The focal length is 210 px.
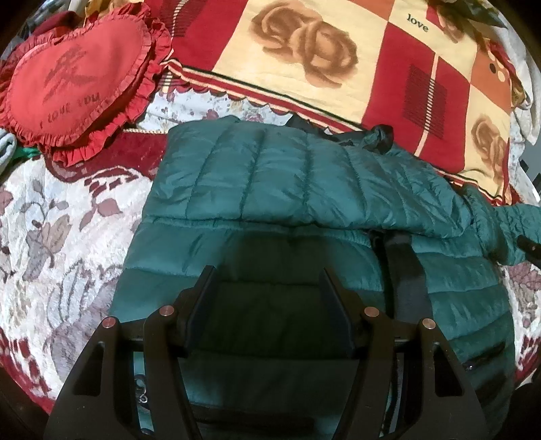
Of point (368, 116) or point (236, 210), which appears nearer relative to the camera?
point (236, 210)

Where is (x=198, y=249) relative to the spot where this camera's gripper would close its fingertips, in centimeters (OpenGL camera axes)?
(-5.1, 1.5, -1.6)

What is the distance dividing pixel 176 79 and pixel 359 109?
0.333m

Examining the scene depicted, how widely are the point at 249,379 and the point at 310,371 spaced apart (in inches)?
1.38

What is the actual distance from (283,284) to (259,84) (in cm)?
31.3

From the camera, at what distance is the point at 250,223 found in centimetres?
16.4

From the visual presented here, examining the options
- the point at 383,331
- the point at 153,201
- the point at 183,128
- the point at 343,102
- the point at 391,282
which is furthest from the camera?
the point at 343,102

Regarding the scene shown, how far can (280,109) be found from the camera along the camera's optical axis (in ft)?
1.013

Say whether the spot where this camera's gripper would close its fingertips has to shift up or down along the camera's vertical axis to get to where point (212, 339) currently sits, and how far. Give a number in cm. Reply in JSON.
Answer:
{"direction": "down", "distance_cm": 3.5}

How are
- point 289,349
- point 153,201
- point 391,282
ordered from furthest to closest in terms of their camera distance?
point 153,201 > point 391,282 > point 289,349

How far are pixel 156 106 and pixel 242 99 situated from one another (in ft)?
0.553

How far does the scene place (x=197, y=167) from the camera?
178 millimetres

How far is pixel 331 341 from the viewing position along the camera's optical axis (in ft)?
0.357

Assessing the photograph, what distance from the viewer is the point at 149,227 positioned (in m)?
0.155

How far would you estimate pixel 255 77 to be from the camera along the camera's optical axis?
28.8cm

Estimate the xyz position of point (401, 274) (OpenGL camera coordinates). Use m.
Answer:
(0.109, -0.043, -0.141)

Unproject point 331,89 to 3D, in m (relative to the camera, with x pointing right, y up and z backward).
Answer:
(0.107, 0.223, -0.290)

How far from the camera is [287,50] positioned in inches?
10.66

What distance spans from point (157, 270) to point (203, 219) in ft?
0.179

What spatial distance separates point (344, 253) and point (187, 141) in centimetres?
18.5

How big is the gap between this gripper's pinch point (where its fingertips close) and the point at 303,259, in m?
0.032

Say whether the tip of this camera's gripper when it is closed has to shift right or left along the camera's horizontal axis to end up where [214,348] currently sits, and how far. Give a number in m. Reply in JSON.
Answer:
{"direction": "left", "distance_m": 0.031}

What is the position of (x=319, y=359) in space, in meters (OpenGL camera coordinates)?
(0.030, -0.081, -0.101)

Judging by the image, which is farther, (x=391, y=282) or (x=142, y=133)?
(x=142, y=133)

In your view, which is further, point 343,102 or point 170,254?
point 343,102

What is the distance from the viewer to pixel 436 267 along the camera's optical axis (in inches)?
5.95

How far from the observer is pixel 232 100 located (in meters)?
0.306
